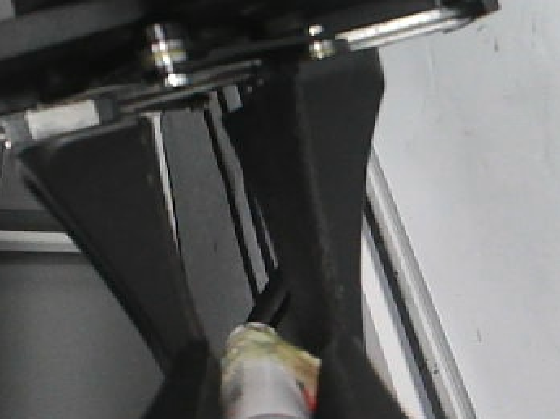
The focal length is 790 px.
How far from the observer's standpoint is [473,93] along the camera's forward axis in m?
0.40

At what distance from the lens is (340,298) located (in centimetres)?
16.6

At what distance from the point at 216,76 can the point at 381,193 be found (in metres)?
0.32

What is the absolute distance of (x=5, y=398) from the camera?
1.17 meters

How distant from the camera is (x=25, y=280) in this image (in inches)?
51.25

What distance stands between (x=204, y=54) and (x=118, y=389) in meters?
1.15

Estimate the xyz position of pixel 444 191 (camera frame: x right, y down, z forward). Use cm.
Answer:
(8.7, -0.9, 42.0)

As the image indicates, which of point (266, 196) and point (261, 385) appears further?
point (266, 196)

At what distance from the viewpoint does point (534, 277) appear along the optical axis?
351 mm

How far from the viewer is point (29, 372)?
1.21 metres

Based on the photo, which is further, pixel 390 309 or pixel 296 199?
pixel 390 309

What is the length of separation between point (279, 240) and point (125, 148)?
0.172ft

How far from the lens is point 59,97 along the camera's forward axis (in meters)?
0.15

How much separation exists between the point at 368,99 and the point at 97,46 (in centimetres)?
5.5

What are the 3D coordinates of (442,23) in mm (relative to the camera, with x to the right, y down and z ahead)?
(39, -45, 190)

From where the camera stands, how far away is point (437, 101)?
42.8 cm

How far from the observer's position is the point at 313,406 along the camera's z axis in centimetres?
10.1

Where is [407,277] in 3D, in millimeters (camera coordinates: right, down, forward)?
(70, 38, 441)

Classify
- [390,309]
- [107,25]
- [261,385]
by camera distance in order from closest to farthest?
1. [261,385]
2. [107,25]
3. [390,309]

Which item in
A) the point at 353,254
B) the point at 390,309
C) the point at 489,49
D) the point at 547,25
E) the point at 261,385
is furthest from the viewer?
the point at 390,309

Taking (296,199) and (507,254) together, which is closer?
(296,199)

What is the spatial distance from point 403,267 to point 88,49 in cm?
32.1

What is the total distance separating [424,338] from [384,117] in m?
0.14
